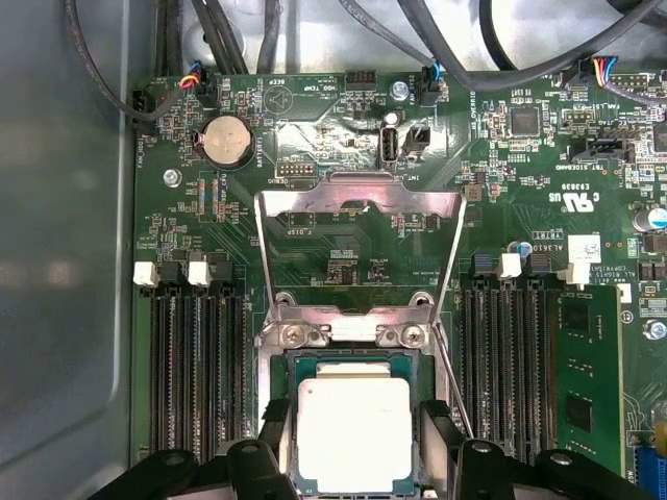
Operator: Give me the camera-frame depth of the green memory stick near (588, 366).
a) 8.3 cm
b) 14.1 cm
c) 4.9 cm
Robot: b
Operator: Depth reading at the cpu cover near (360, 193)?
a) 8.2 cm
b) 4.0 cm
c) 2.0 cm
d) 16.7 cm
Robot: d
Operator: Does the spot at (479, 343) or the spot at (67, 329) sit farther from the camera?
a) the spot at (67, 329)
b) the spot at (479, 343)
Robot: b
